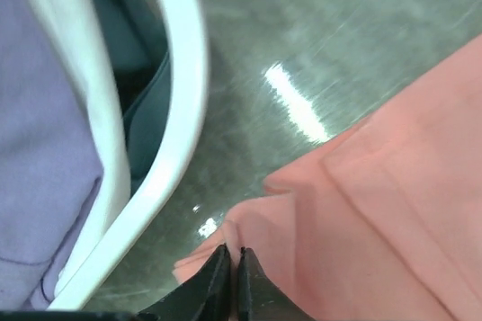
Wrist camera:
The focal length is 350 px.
Horizontal alignment with the white basket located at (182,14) requires moving which way, left or right? Reply in plain English.

To line up with the white basket, the gripper must shift left.

Along the gripper's pointing direction, would the white basket lie beyond a 0.05m advance?

No

